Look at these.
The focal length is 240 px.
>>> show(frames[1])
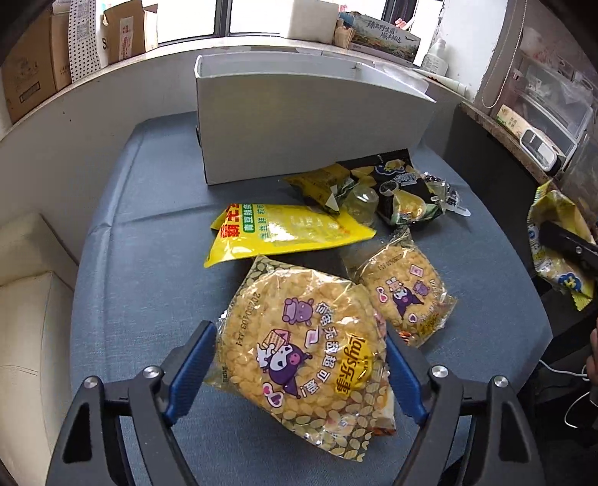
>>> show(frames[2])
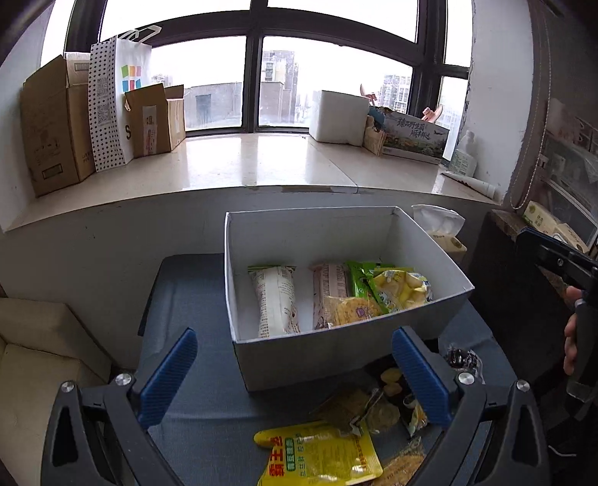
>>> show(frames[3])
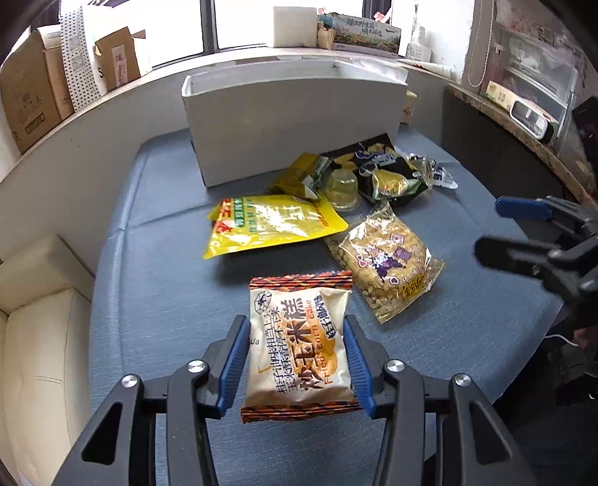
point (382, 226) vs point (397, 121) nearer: point (382, 226)
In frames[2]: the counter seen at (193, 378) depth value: 234 millimetres
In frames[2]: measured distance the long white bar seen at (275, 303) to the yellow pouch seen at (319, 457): 189 millimetres
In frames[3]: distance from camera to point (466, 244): 225 millimetres
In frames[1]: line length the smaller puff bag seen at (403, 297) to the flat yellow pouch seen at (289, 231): 103 millimetres
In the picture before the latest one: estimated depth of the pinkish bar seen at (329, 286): 351 millimetres
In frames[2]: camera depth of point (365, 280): 362 millimetres
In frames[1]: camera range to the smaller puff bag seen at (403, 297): 169 millimetres
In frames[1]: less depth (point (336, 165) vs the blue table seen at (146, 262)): the blue table seen at (146, 262)
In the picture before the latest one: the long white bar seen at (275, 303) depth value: 280 millimetres
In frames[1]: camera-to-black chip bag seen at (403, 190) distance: 239 millimetres
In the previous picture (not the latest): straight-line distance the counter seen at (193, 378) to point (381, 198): 444 millimetres
